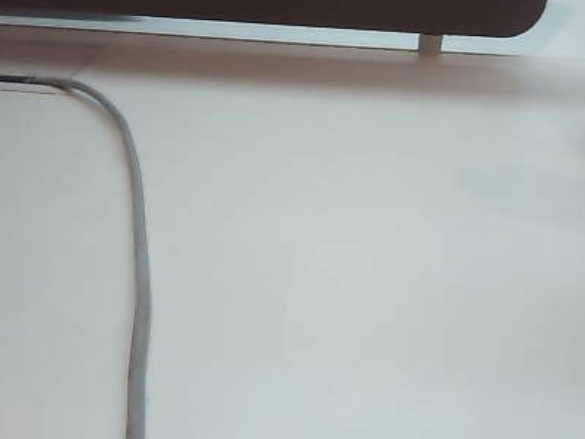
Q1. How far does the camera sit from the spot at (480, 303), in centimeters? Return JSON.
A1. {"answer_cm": 34}

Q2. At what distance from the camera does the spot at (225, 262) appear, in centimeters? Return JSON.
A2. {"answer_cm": 38}

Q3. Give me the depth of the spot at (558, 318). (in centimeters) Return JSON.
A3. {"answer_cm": 33}

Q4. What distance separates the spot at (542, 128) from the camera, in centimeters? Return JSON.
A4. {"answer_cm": 51}

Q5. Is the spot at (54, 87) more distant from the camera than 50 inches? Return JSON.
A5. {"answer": false}

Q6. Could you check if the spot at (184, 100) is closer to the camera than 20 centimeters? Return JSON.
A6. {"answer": false}

